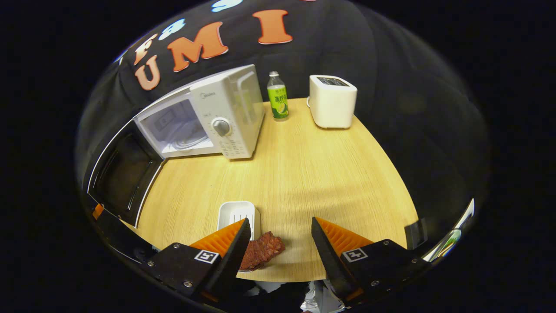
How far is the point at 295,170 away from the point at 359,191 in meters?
0.157

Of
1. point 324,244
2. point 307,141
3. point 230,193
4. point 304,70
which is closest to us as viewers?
point 324,244

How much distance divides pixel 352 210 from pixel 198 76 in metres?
0.879

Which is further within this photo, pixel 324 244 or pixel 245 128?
pixel 245 128

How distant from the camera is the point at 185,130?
0.476 metres

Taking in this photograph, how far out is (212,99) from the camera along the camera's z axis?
22.7 centimetres

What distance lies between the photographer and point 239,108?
0.282m

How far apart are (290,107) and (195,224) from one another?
0.593 metres

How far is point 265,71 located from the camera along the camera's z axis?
0.533 meters

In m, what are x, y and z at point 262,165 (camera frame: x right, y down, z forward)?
(-0.041, 0.017, 0.346)

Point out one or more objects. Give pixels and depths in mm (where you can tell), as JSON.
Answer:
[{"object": "white tray", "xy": [236, 213], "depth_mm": 253}, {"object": "food", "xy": [260, 251]}, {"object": "microwave", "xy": [204, 117], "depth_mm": 261}]

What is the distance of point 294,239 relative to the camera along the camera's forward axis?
0.668ft

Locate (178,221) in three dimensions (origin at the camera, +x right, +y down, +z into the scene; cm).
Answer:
(-25.1, 17.4, 24.6)

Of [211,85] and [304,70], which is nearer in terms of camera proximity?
[211,85]

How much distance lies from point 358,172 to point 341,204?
0.101 metres

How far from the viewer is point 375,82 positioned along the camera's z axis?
487 millimetres

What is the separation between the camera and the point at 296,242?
19.9cm

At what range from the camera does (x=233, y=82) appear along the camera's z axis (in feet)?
0.786
